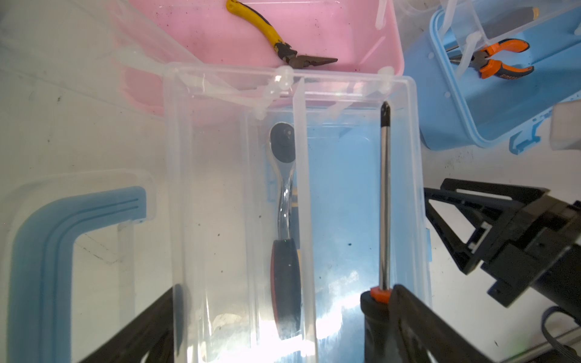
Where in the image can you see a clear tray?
(220, 188)

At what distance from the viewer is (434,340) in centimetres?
6.6

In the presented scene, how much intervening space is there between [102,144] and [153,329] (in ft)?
0.769

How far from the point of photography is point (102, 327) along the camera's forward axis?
0.699 feet

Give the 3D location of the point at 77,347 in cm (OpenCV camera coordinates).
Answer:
(-21.8, 16.2, 20.8)

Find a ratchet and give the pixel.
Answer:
[284, 195]

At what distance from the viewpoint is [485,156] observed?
0.309 metres

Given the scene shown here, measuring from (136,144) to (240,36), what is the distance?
0.567 feet

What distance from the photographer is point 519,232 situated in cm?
16.0

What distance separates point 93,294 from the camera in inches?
8.41

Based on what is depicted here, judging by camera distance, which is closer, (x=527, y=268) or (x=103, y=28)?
(x=527, y=268)

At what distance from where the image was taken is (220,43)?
248mm

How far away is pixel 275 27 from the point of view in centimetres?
25.9

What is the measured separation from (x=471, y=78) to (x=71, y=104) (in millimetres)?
527

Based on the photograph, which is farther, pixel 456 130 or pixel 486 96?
pixel 486 96

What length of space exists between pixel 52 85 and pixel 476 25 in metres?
0.442

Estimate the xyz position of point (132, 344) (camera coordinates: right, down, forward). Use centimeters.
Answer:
(-4.9, 4.8, 6.3)

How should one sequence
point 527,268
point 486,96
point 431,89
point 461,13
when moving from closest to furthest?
1. point 527,268
2. point 461,13
3. point 431,89
4. point 486,96

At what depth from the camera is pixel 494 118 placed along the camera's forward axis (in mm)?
312
